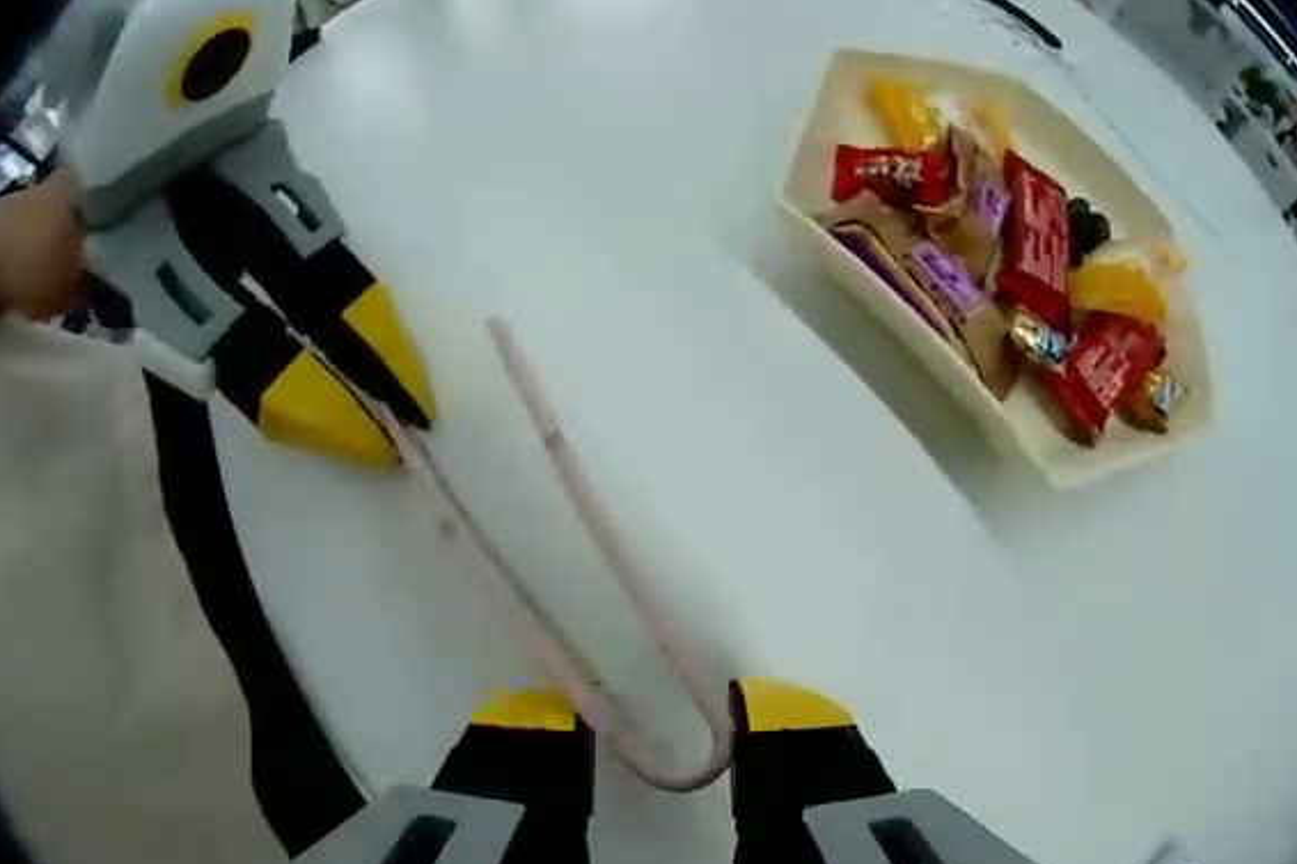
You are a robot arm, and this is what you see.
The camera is 5.1 in above the work surface.
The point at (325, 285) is 1.1 in above the work surface.
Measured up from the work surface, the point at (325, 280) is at 1.1 in.
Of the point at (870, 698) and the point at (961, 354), the point at (961, 354) is higher.
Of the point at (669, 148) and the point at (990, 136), the point at (669, 148) is lower.
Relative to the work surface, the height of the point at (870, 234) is 0.9 in.
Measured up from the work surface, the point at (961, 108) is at 0.9 in.
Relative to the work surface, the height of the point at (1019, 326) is 0.8 in.
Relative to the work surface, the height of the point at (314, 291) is 1.1 in.
